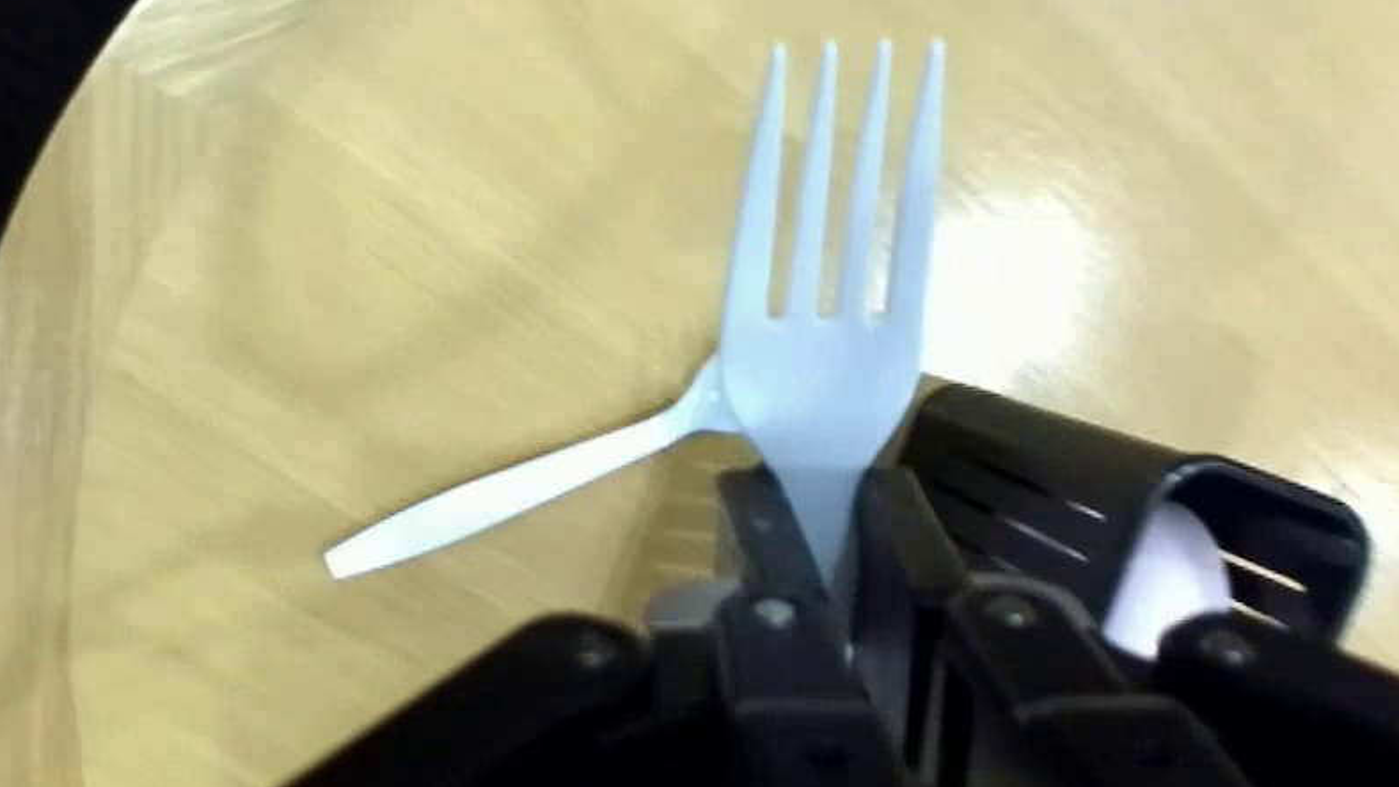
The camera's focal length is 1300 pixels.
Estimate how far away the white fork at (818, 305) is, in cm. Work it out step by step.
True size: about 2.6 cm
Endpoints: (725, 296), (921, 317)
Apparent size = sqrt((921 - 725)^2 + (317 - 296)^2) = 197 px
Distance from the camera = focal length * true size / apparent size = 1300 * 2.6 / 197 = 17.2 cm
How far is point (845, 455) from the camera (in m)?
0.167
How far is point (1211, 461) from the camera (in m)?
0.285
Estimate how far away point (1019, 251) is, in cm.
39.4
